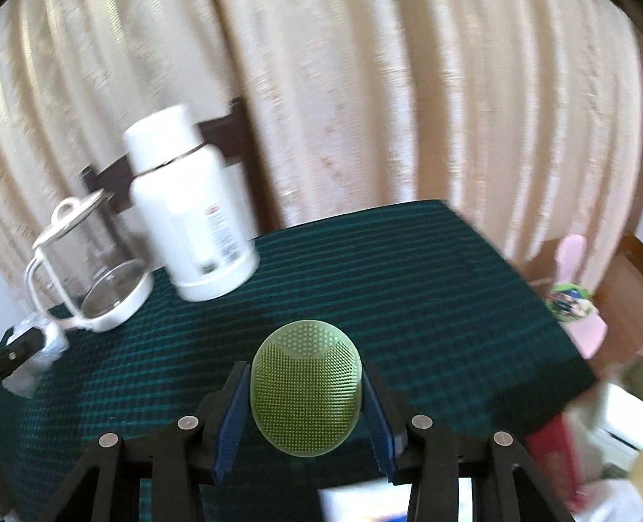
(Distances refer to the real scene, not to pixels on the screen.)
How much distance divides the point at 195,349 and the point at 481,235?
1.369 feet

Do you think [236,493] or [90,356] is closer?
[236,493]

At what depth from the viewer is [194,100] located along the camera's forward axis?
0.46 meters

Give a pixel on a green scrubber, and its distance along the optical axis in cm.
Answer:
(305, 387), 10.3 cm

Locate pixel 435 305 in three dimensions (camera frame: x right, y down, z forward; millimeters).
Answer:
(124, 45, 286)

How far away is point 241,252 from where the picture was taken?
0.36 meters

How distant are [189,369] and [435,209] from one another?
424mm

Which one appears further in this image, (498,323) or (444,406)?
(498,323)

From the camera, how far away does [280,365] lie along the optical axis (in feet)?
0.36

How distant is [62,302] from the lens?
42.1 cm

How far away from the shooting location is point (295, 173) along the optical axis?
51.4cm

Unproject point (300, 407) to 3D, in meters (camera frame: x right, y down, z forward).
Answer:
(-0.008, 0.056, 0.099)

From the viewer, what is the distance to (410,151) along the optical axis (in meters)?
0.51

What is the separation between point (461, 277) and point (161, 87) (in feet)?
2.02

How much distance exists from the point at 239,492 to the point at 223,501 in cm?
1.7

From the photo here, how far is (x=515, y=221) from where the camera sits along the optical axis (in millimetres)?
618

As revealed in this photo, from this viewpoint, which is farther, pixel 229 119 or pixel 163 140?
pixel 229 119

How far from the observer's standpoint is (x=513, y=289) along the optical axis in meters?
0.28
